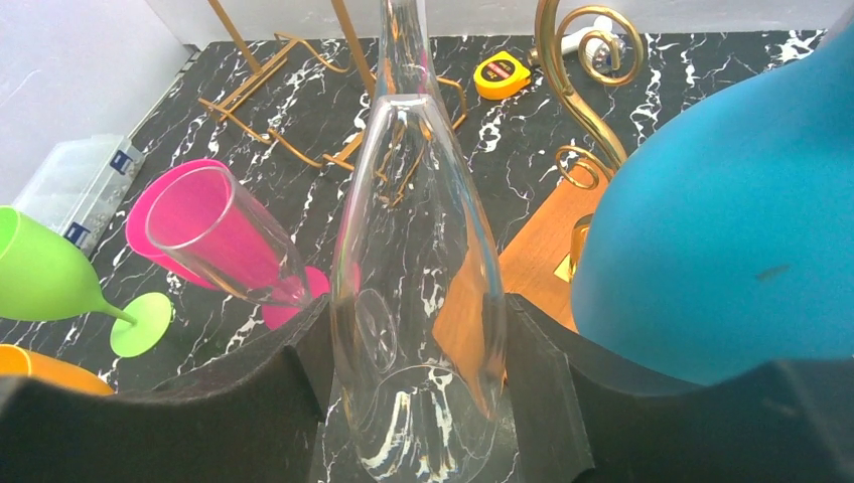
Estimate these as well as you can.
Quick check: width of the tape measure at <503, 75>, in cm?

5.9 cm

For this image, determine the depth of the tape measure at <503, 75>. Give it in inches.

19.9 in

